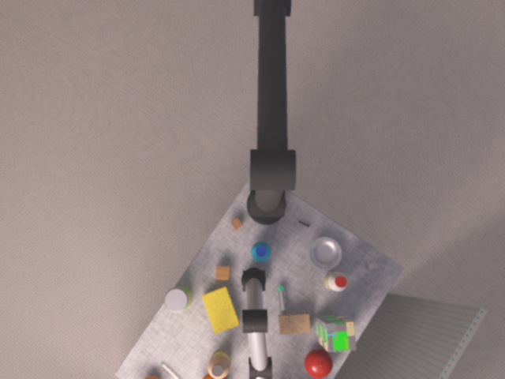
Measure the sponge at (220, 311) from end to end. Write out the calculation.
Physical span: about 11.0 cm
Edge pixels: (214, 291), (227, 329)
Span in the image = sqrt((227 - 214)^2 + (329 - 291)^2) = 40 px
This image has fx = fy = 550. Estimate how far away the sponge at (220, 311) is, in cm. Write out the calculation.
Distance = focal length * physical span / span in the image = 550 * 11.0 / 40 = 151.2 cm
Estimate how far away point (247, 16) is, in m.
2.672
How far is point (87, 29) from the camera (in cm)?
265.9
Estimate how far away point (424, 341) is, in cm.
170.4
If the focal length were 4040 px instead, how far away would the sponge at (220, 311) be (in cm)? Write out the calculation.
Distance = focal length * physical span / span in the image = 4040 * 11.0 / 40 = 1111.0 cm
